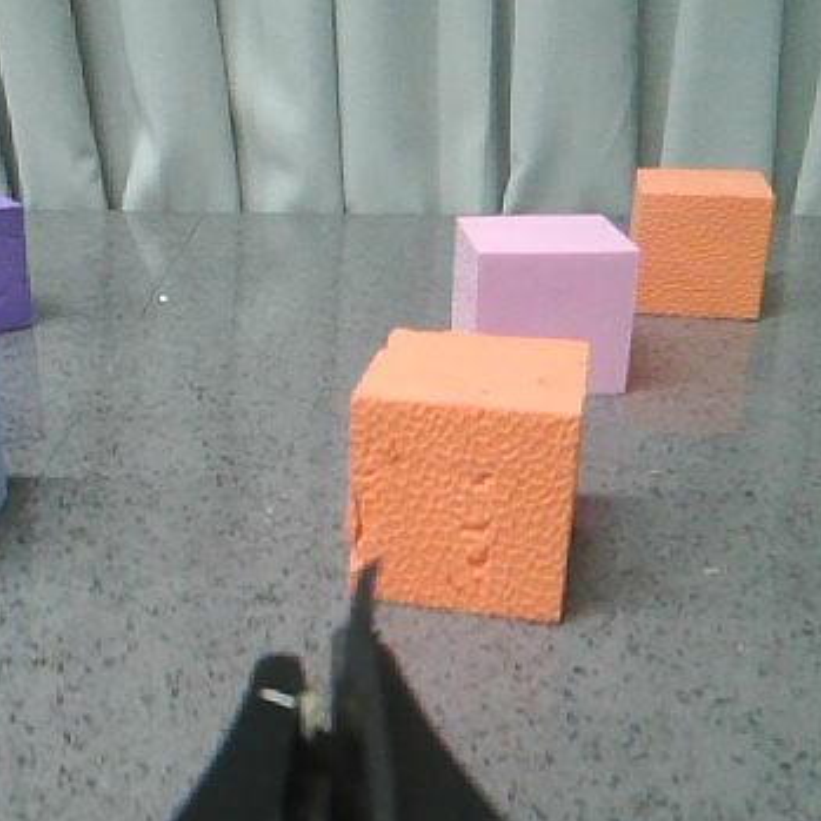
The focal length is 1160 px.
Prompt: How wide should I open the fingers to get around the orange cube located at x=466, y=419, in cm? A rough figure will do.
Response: roughly 6 cm

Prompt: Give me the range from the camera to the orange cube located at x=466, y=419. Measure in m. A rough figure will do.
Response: The orange cube located at x=466, y=419 sits about 0.29 m away.

